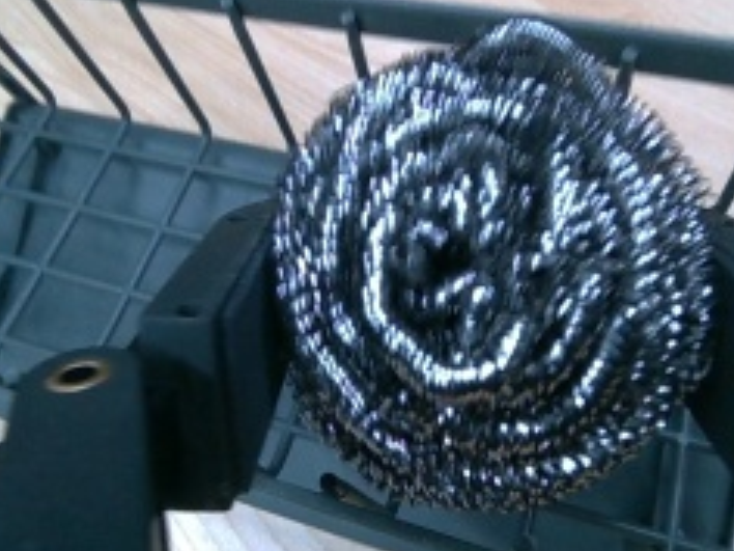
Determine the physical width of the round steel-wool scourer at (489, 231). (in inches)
2.0in

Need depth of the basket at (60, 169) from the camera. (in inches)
8.1in

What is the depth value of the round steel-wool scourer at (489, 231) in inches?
2.9in

